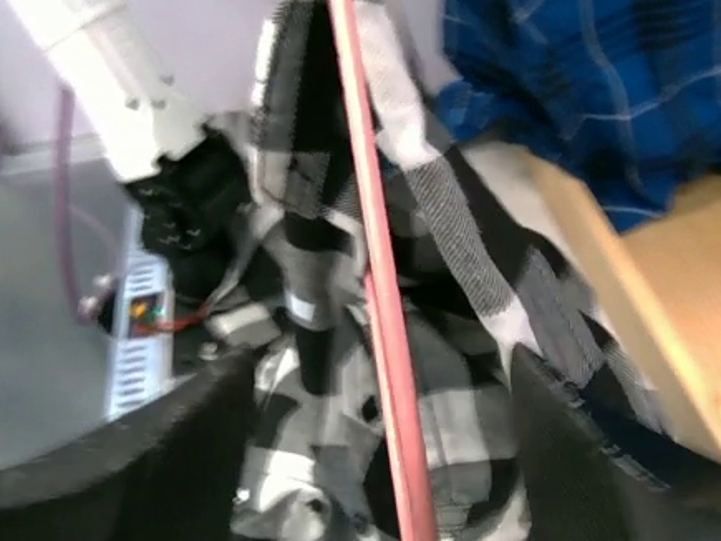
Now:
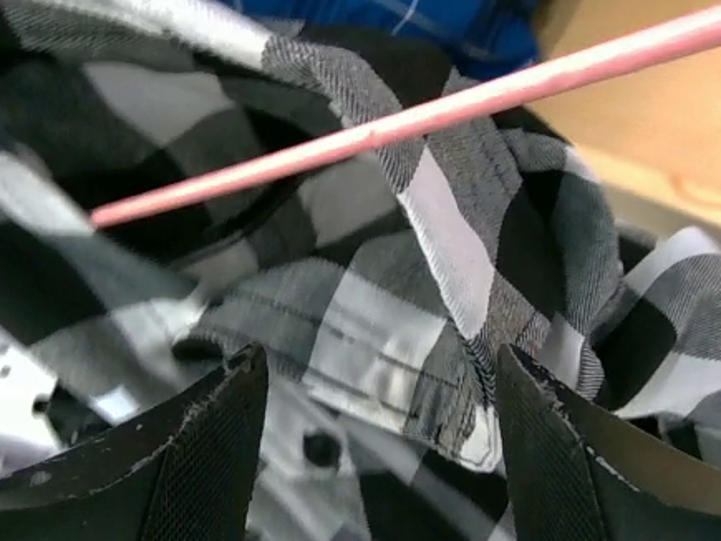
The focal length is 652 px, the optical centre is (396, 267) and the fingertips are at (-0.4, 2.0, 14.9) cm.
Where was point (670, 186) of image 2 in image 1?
[711, 402]
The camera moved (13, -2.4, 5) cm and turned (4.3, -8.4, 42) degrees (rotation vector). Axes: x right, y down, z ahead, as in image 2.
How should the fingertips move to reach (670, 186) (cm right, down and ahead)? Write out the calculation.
Match in image 1: (711, 402)
Lens distortion: small
With the camera's turn undone = (711, 402) rotated by (-4.3, 8.4, -42) degrees = (862, 157)
Parallax in x = 862 - 670 = 192 px
Pixels from centre = 862 - 396 = 466 px
Depth = (focal length * move right - pixels from centre * move ahead) / parallax = (652 * 13 - 466 * 5) / 192 = (8476 - 2330) / 192 = 6146 / 192 = 32.0 cm
Right of the camera ~ 13.6 cm
Down from the camera ~ -4.0 cm
From the fingertips = (right, down, depth) - fingertips = (13.6, -4.0, 32.0) - (-0.4, 2.0, 14.9) = (14.0, -6.0, 17.1) cm
Between the fingers? no
